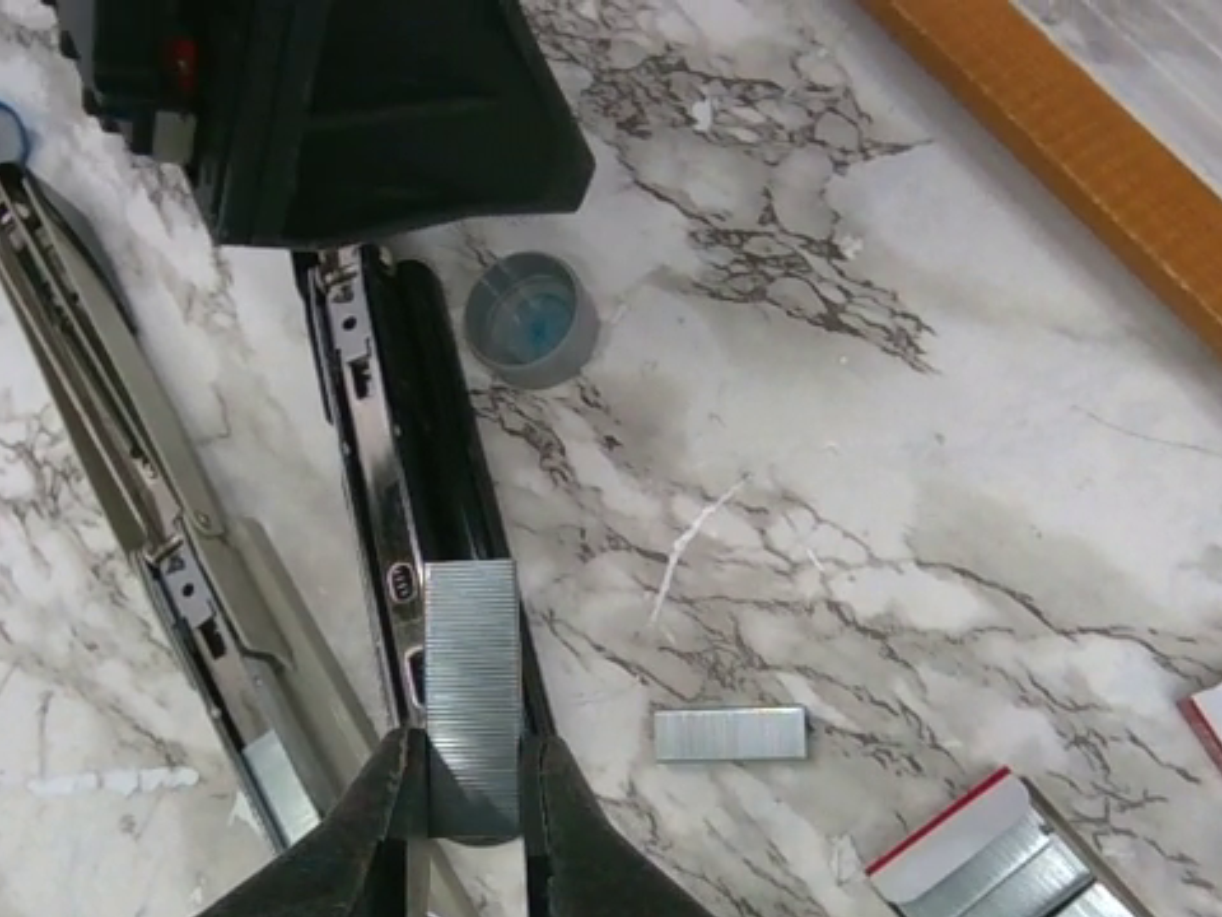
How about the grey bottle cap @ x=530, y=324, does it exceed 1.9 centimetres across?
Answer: yes
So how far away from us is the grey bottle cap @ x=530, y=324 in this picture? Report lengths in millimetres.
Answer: ~294 millimetres
